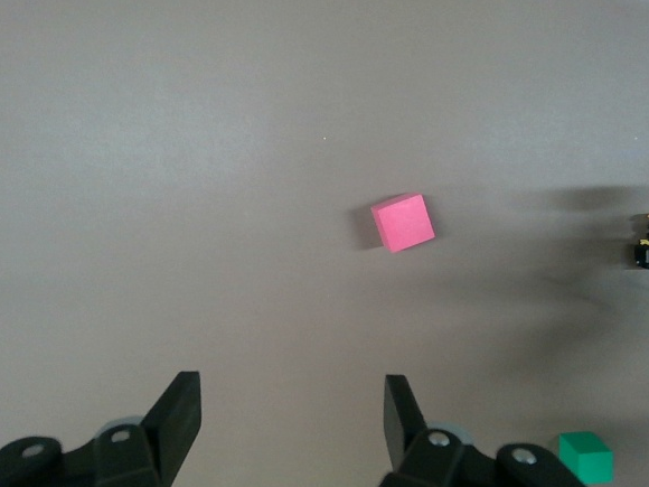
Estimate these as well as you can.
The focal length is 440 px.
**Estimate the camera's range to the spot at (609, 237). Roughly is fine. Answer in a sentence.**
Seen from the camera, the spot at (609, 237) lies at a depth of 25 in.

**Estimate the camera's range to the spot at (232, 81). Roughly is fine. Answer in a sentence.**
Seen from the camera, the spot at (232, 81) lies at a depth of 23 in.

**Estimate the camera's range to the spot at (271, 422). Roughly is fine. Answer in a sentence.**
Seen from the camera, the spot at (271, 422) lies at a depth of 26 in.

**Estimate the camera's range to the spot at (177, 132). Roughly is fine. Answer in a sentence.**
Seen from the camera, the spot at (177, 132) lies at a depth of 23 in.

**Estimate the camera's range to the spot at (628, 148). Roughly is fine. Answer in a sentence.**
Seen from the camera, the spot at (628, 148) lies at a depth of 24 in.

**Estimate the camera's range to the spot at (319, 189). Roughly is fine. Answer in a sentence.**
Seen from the camera, the spot at (319, 189) lies at a depth of 24 in.

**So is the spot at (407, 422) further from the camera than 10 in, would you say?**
No.

